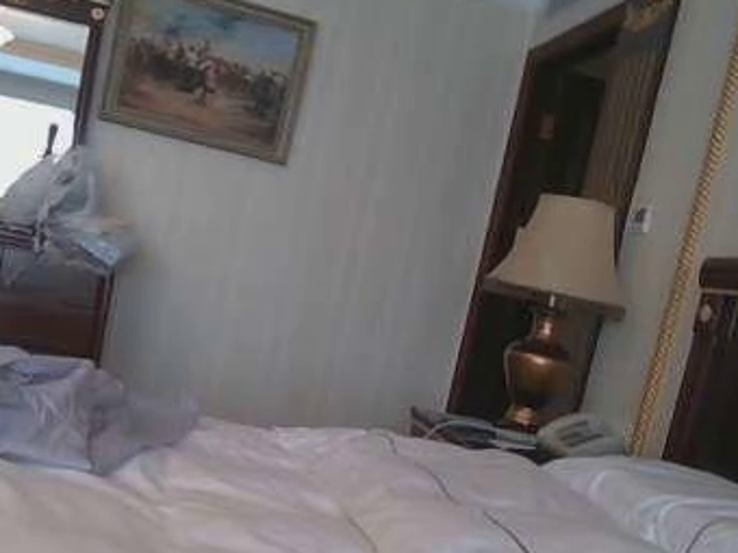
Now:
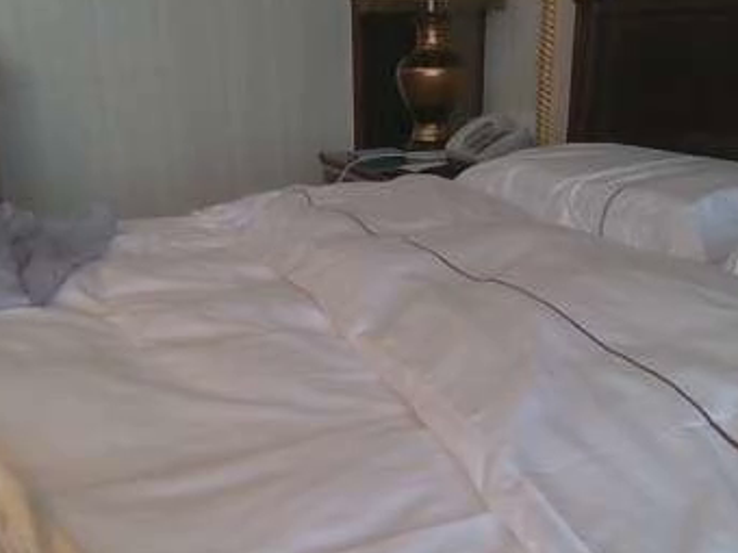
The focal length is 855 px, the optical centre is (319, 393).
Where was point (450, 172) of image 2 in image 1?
[537, 458]
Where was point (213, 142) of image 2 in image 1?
[313, 370]
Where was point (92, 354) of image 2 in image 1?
[131, 539]
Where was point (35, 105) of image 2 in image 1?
[162, 294]
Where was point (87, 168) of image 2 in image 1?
[190, 362]
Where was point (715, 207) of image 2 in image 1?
out of view
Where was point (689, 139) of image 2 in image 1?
out of view
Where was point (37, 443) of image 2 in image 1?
out of view
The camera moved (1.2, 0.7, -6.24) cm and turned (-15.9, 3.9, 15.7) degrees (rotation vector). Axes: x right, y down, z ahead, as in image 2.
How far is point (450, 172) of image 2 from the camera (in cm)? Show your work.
In image 1: (537, 458)
Lens distortion: small
Corrected for the turn = (537, 458) rotated by (15.9, -3.9, -15.7) degrees = (458, 167)
Parallax in x = 458 - 450 = 8 px, too small to triangulate
Depth by eye ~ 226.7 cm
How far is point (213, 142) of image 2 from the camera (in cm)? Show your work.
In image 1: (313, 370)
Lens distortion: small
Corrected for the turn = (313, 370) rotated by (15.9, -3.9, -15.7) degrees = (213, 138)
Parallax in y = 138 - 142 = -4 px, too small to triangulate
Depth by eye ~ 373.5 cm
